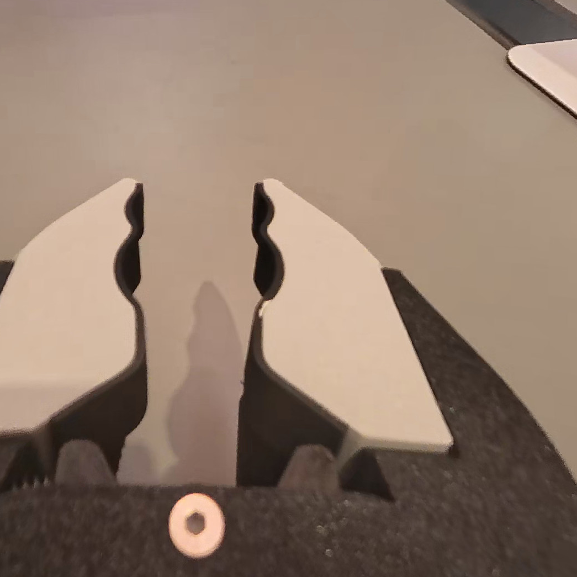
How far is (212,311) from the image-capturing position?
0.216 meters

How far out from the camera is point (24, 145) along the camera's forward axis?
24.0 cm

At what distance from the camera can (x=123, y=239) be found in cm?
9.3

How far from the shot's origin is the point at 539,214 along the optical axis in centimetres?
30.3

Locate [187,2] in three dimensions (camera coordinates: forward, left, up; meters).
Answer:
(0.367, 0.095, 0.268)

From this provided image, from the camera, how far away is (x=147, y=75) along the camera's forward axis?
299 mm

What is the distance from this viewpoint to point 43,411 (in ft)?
0.203

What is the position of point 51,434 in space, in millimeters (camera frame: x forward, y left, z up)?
(61, 34, -20)

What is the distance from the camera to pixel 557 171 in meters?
0.330

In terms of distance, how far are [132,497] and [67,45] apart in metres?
0.363

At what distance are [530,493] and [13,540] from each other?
0.062m

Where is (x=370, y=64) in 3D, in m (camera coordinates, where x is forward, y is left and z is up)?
(0.363, -0.063, 0.187)

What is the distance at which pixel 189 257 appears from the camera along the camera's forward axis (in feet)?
0.746

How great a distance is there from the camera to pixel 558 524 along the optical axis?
0.218ft
